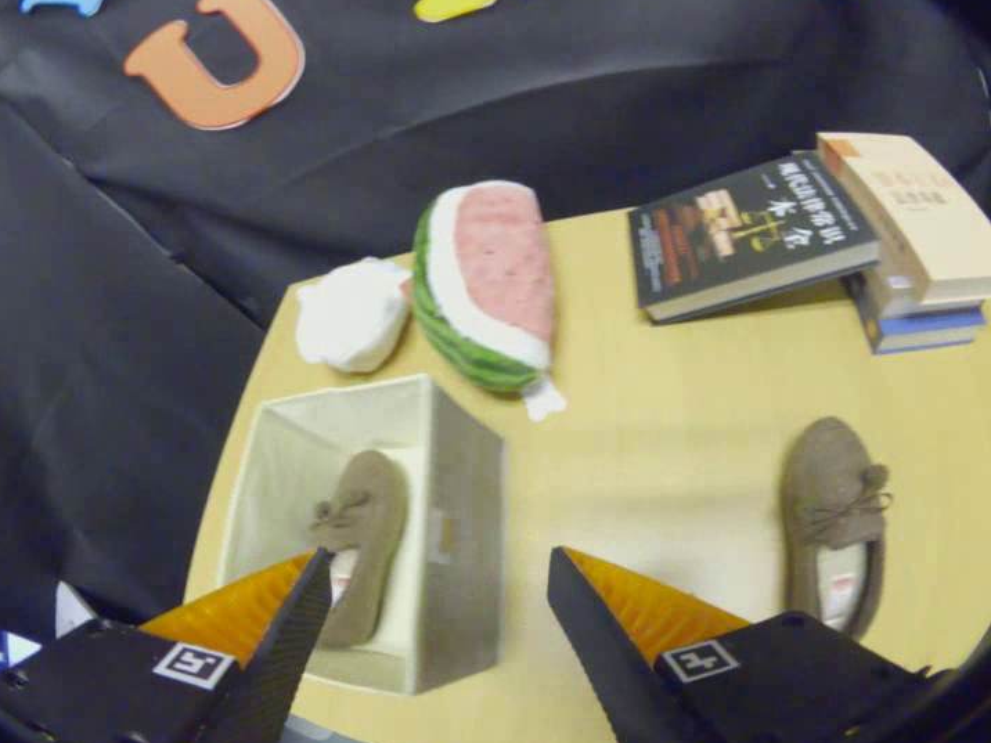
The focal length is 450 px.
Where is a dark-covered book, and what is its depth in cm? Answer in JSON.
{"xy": [755, 233], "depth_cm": 35.8}
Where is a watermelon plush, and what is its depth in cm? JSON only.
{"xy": [485, 285], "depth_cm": 42.0}
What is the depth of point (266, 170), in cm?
70.1
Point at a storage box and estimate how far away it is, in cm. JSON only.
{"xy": [399, 417], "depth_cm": 39.8}
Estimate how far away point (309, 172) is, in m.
0.702
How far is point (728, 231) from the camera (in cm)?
38.6
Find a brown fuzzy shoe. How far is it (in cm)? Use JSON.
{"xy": [361, 516], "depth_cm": 39.3}
